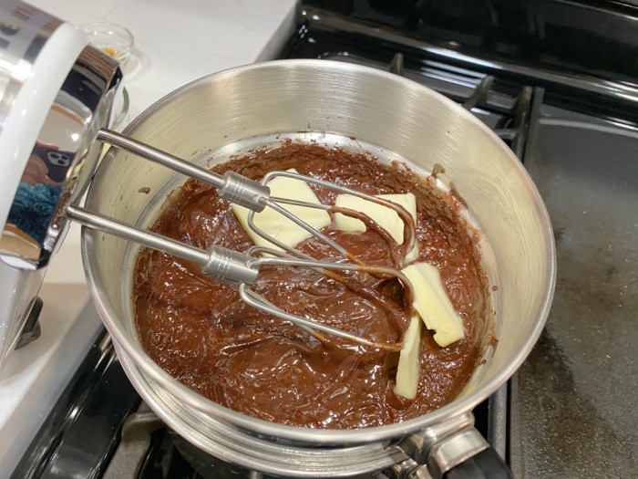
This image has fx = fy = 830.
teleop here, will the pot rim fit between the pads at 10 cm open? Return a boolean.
False
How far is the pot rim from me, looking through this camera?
33.4 cm.
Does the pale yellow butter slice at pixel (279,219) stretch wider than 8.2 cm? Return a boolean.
False
